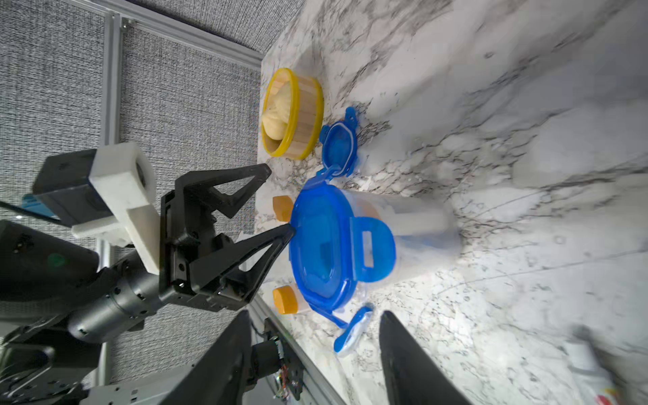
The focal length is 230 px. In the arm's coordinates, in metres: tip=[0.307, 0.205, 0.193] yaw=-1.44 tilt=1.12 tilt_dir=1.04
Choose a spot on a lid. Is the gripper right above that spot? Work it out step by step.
Lid: pixel (284, 296)
Spot straight below the gripper: (504, 278)
Gap right in the image ≈ -0.185 m
Gap up in the image ≈ -0.040 m
Image right, in the arm's axes = (cos(yaw), sin(yaw)) = (cos(-1.44), sin(-1.44)) = (0.130, -0.991)
Image up, in the arm's axes = (-sin(yaw), cos(yaw)) = (0.991, 0.130)
Move = gap right × image right + gap up × image up = -0.185 × (0.130, -0.991) + (-0.040) × (0.991, 0.130) = (-0.064, 0.178) m
Target = tip + move = (0.307, 0.205) + (-0.064, 0.178) = (0.243, 0.383) m
Length of the move = √((-0.064)² + 0.178²) = 0.189 m
Lined up (within 0.02 m)? 0.189 ≥ 0.02, so no
